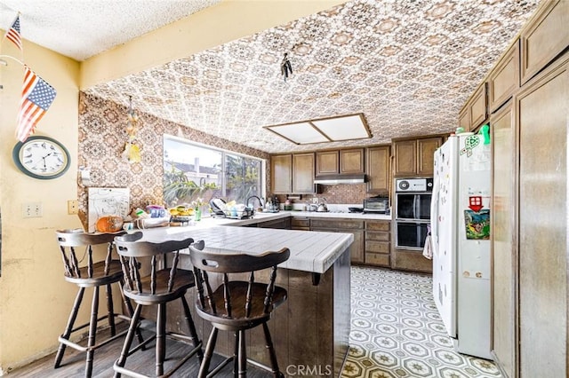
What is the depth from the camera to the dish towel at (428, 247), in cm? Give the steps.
Edges: (427, 235), (429, 259)
Real size across the line of sight ≈ 30.2 cm
Apparent size = √((429 − 427)² + (259 − 235)²) = 24 px
Focal length ≈ 240 px
Depth = focal length × real size ÷ apparent size = 240 × 30.2 ÷ 24 = 302.0 cm
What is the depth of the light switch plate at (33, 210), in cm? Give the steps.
Edges: (22, 209), (42, 209)
Real size across the line of sight ≈ 15.1 cm
Apparent size = 42 − 22 = 20 px
Depth = focal length × real size ÷ apparent size = 240 × 15.1 ÷ 20 = 181.2 cm
